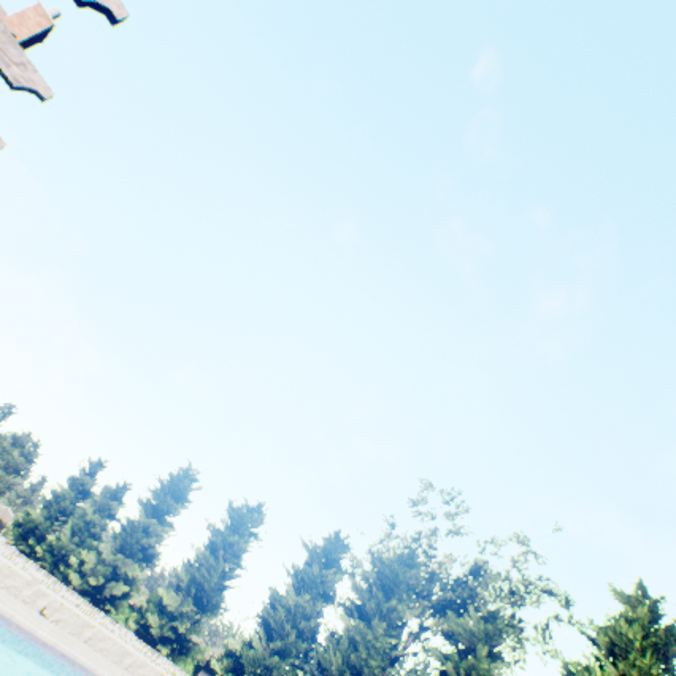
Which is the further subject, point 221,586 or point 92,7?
point 221,586

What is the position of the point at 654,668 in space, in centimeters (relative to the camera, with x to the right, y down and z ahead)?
(1159, 1240, 1916)

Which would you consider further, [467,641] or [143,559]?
[143,559]

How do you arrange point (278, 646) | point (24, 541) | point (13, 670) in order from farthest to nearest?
point (24, 541), point (278, 646), point (13, 670)

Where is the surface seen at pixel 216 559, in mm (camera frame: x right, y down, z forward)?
(-8037, 14494, 31024)

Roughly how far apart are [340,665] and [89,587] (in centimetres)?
2044

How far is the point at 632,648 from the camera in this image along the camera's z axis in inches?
776

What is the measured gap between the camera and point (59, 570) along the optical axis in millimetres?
37891

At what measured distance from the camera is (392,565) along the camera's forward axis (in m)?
25.2

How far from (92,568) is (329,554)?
18.0 m

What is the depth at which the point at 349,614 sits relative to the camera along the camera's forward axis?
24857 mm

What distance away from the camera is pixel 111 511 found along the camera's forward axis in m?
41.8

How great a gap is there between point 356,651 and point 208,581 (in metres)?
10.9

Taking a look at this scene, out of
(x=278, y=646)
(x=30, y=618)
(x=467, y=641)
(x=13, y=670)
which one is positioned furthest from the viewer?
(x=278, y=646)

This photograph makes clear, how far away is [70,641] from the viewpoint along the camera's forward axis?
1562cm

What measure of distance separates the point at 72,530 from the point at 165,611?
17495 millimetres

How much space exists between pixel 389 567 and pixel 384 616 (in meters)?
2.43

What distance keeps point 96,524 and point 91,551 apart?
27.5 feet

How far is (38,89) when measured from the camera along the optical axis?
2.53 meters

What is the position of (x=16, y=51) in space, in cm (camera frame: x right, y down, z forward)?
(-159, -138, 246)

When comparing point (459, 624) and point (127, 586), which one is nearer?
point (459, 624)

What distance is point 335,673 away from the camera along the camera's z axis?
72.8ft

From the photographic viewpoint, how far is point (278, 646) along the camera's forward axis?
1000 inches
